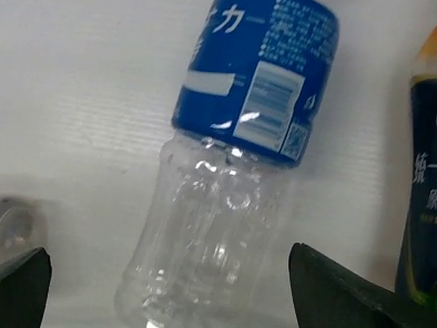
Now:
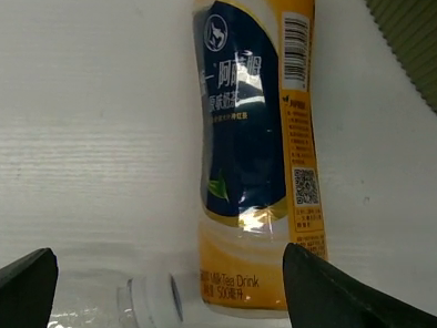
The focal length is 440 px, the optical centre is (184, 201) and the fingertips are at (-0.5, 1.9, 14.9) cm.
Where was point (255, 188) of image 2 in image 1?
out of view
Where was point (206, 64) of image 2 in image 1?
[433, 150]
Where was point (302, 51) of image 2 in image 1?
out of view
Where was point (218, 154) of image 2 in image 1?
[435, 264]
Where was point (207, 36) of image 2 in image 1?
out of view
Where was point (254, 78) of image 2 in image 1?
out of view
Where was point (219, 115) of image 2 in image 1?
out of view
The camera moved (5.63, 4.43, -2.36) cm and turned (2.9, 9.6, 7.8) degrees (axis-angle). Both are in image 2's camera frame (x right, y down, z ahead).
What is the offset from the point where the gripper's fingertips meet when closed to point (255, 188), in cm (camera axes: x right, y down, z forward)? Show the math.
Match in image 1: out of view, so can't triangulate
Depth by eye ≈ 20.0 cm
Right of the camera = (x - centre x) * depth / focal length = (255 - 184) * 20.0 / 440 = 3.2 cm
Down from the camera = (y - centre y) * depth / focal length = (188 - 201) * 20.0 / 440 = -0.6 cm
Offset = (right, down, depth) - fingertips = (3.2, -0.6, 20.0) - (-0.5, 1.9, 14.9) = (3.7, -2.5, 5.1) cm
Between the fingers? no
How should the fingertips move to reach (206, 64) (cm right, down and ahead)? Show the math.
Match in image 1: (433, 150)
Lens distortion: small
Without the rotation = (433, 150) rotated by (-2.9, -9.6, -7.8) degrees = (336, 149)
Shift in x = 336 - 206 = 130 px
Pixels from centre = 336 - 184 = 152 px
Depth = (focal length * move right - pixels from centre * move ahead) / shift = (440 * 5.63 - 152 * (-2.36)) / 130 = (2477.2 - (-358.72)) / 130 = 2835.92 / 130 = 21.8 cm
Right of the camera = (x - centre x) * depth / focal length = (206 - 184) * 21.8 / 440 = 1.1 cm
Down from the camera = (y - centre y) * depth / focal length = (64 - 201) * 21.8 / 440 = -6.8 cm
Offset = (right, down, depth) - fingertips = (1.1, -6.8, 21.8) - (-0.5, 1.9, 14.9) = (1.6, -8.7, 6.9) cm
Between the fingers? no
